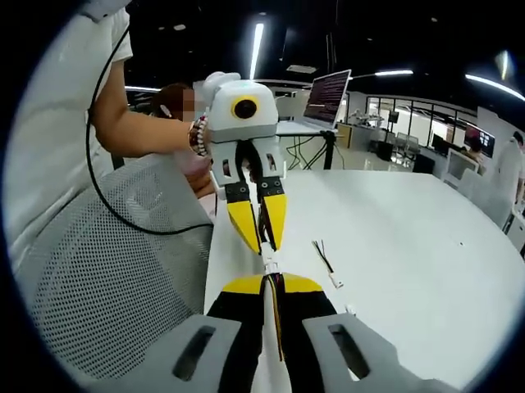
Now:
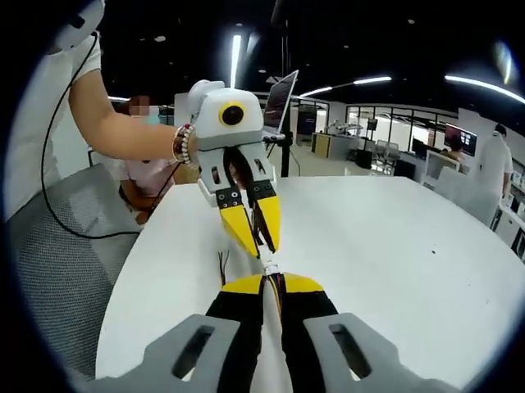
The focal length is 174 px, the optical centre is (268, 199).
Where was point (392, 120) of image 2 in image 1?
[412, 113]
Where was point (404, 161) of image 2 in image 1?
[424, 156]
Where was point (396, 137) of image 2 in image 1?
[416, 130]
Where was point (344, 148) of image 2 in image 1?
[364, 139]
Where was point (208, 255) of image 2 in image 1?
[305, 243]
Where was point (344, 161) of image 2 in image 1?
[365, 152]
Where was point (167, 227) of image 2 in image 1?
hidden
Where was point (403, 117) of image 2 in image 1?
[422, 110]
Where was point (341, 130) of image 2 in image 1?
[362, 121]
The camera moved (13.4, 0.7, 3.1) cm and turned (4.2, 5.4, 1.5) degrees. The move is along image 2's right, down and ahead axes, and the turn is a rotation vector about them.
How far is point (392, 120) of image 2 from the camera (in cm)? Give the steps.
Same point in image 1: (412, 113)
Lens distortion: too large to triangulate
Depth by eye ~ 416.6 cm
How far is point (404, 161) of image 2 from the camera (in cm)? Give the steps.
Same point in image 1: (424, 156)
Lens distortion: too large to triangulate
Depth by eye ~ 311.4 cm
